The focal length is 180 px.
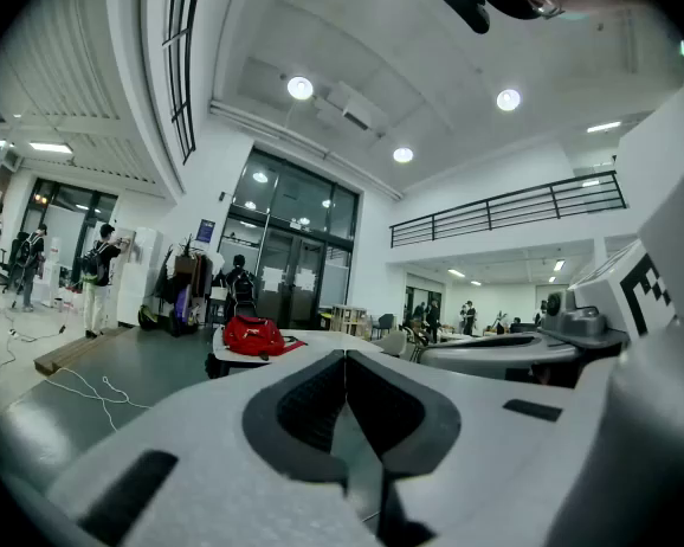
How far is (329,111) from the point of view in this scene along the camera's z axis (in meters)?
3.216

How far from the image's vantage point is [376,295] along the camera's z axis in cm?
537.5

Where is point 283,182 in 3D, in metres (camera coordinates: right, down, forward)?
(-1.544, -2.372, 4.234)

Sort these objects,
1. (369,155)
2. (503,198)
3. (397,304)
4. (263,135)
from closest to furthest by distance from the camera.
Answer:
(503,198)
(263,135)
(369,155)
(397,304)

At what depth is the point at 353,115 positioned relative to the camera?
9.355 ft

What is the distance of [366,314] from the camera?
3640 millimetres

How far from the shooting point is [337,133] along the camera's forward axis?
3.937 meters

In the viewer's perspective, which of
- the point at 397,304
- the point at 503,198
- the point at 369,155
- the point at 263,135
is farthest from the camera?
the point at 397,304

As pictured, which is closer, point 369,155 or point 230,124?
point 230,124

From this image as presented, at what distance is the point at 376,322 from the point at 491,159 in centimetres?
530.7

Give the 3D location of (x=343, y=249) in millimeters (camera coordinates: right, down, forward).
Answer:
(51, -715, 5202)

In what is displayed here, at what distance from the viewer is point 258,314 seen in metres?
3.799

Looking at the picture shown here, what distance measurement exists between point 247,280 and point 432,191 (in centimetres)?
536.9

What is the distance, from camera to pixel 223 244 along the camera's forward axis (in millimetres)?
3443

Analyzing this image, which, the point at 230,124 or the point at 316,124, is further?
the point at 316,124

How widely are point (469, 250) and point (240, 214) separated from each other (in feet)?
17.308

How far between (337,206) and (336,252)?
4.719 feet

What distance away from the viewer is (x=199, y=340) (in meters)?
2.364

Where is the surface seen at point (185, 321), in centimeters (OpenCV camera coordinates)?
(-257.2, 82.2, 234.9)

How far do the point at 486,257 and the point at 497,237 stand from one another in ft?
2.061

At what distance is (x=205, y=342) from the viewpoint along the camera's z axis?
7.735 ft

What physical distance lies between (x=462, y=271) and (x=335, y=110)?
5837 mm
